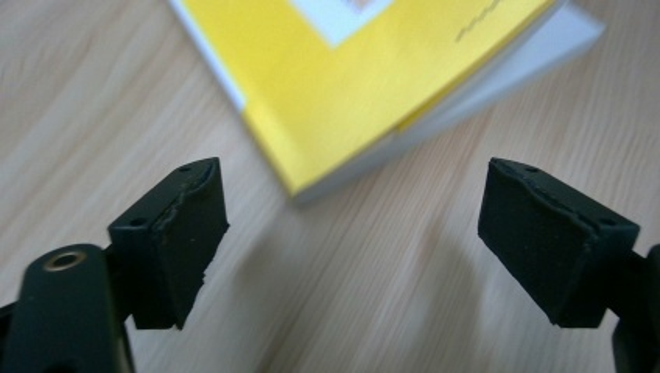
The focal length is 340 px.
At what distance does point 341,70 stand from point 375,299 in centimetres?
7.7

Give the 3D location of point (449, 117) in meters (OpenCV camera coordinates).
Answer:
(0.047, -0.028, 0.134)

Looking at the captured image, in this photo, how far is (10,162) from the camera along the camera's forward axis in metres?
0.129

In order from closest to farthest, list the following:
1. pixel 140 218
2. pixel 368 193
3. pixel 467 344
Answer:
pixel 140 218 < pixel 467 344 < pixel 368 193

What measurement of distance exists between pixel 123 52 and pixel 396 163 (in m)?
0.134

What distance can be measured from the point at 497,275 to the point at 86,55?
0.194m

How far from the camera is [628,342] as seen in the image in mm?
62

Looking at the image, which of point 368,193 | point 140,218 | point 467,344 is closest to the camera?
point 140,218

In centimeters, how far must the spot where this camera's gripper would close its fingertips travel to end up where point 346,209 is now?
1.0

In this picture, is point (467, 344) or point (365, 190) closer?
point (467, 344)

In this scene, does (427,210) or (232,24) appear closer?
(427,210)

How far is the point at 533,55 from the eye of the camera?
0.148 m

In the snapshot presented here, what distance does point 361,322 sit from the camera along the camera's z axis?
4.01 inches

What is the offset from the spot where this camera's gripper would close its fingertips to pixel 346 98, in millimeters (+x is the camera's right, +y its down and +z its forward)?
(-4, -32, 2)

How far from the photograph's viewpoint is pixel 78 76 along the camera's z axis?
148mm

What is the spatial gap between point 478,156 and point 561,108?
0.044 m

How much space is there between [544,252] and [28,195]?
0.544ft

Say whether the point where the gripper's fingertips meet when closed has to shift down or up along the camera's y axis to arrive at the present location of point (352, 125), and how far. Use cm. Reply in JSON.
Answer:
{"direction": "up", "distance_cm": 2.2}

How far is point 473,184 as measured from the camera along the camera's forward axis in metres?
0.121

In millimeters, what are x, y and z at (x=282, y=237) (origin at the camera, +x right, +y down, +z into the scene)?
(-16, 17, 114)

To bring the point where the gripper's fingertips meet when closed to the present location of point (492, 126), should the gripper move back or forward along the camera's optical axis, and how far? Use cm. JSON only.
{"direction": "forward", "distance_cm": 2.1}

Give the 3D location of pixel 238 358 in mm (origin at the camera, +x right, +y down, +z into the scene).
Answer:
(-27, 50, 98)

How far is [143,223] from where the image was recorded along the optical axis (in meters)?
0.068

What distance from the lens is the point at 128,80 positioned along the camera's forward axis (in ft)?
0.482

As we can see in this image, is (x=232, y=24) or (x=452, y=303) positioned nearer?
(x=452, y=303)

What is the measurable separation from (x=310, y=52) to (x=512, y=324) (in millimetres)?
112

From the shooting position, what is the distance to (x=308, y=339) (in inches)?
3.94
